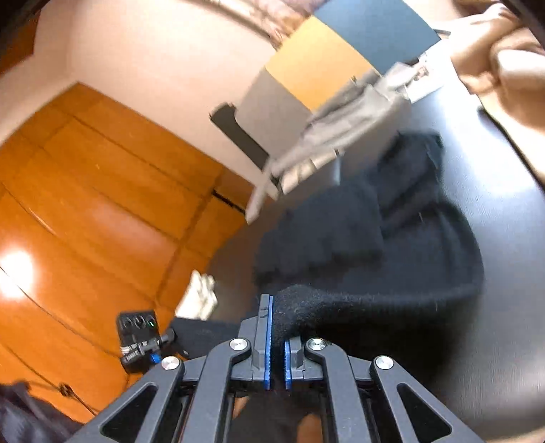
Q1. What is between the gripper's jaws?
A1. Dark fabric

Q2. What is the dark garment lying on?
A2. A dark, smooth couch-like seat

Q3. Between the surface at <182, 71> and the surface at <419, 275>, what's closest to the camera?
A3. the surface at <419, 275>

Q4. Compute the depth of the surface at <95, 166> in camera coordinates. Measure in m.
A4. 1.072 m

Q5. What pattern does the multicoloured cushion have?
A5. It has large blocks of blue, yellow and grey.

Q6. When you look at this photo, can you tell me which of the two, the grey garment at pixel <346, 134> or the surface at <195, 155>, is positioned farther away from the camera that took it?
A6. the surface at <195, 155>

